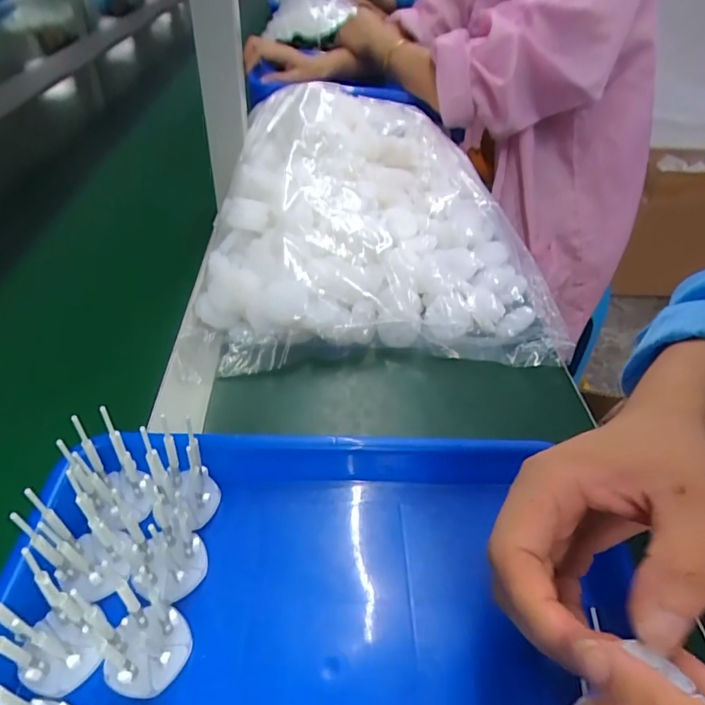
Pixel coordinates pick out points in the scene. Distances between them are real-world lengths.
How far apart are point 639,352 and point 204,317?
1.074ft

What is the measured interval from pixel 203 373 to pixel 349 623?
213mm

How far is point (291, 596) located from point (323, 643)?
30 mm

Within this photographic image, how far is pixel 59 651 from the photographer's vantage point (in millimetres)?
228

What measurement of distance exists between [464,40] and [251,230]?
473 mm

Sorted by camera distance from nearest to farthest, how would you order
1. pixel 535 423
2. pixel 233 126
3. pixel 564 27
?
pixel 535 423 < pixel 233 126 < pixel 564 27

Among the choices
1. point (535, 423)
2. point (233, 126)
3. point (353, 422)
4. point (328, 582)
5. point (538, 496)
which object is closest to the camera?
point (538, 496)

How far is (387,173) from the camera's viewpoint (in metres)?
0.503

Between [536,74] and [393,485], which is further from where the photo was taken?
[536,74]

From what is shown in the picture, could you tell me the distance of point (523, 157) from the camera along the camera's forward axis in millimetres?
771

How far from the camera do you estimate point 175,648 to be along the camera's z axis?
0.234m

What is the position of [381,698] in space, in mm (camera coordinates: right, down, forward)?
(15, 173, 240)

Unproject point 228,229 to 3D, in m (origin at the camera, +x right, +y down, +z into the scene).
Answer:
(-0.113, -0.113, 0.441)

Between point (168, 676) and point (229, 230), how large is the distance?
13.47 inches

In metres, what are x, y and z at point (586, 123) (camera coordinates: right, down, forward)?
(0.378, -0.370, 0.776)

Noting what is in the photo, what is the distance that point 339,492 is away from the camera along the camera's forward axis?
314 mm

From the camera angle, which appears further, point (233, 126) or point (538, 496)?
point (233, 126)

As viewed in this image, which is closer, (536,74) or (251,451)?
(251,451)

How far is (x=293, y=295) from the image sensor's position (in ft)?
1.280

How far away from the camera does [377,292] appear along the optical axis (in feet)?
1.373

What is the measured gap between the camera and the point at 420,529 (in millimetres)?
299

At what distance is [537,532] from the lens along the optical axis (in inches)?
7.77

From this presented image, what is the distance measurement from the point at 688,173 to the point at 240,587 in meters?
1.927
